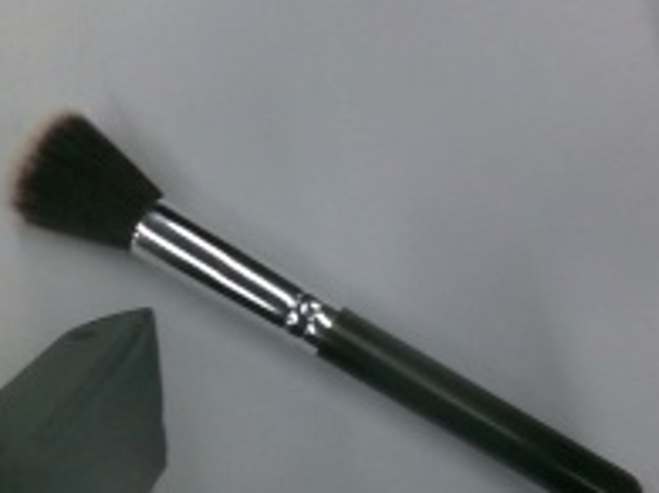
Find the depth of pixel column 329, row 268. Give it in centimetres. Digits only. 16.5
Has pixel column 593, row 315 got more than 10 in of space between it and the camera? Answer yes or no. no
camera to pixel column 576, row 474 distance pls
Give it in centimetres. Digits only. 14.4
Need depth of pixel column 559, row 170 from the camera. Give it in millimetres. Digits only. 163
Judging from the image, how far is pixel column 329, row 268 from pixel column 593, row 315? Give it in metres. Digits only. 0.059
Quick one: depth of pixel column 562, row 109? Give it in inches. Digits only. 6.5
